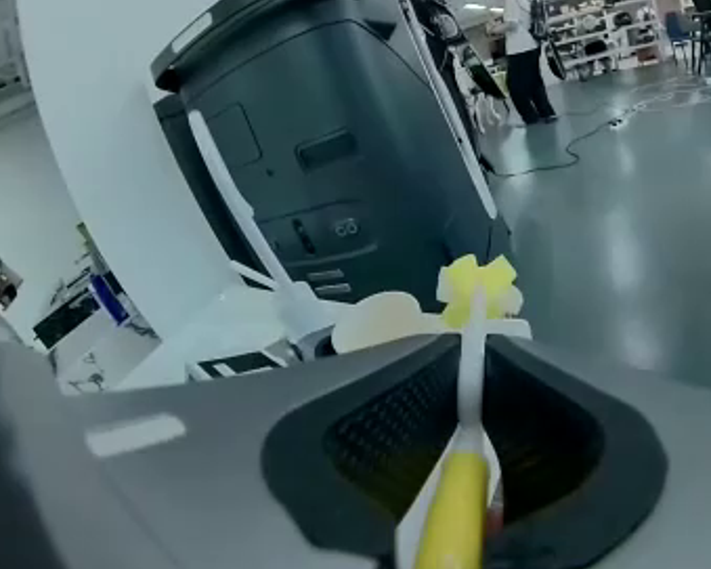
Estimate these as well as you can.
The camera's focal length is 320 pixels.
How far are the spot at pixel (340, 192) and the spot at pixel (582, 175) from each other in meters? Return JSON.
=> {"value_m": 1.51}
I want to know how far the spot at pixel (521, 124) is from the spot at pixel (552, 154). Answer in meters. Return JSON.
=> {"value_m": 1.13}
Is the spot at pixel (552, 154) or is the spot at pixel (582, 175) the farther one from the camera? Return JSON.
=> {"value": "spot at pixel (552, 154)"}
How far does the spot at pixel (521, 124) lie from the point of view of this shot in meters? Return JSON.
=> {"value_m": 2.57}
Which object, the spot at pixel (586, 164) or the spot at pixel (340, 192), has more distance to the camera? Return JSON.
=> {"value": "spot at pixel (586, 164)"}
Work out how far the spot at pixel (663, 114) is from the camera's viewpoint. Answer in meters. Return JSON.
=> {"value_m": 1.34}
Where along the depth axis is the spot at pixel (512, 166), counting from the camera in meters? Return JSON.
=> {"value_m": 1.86}
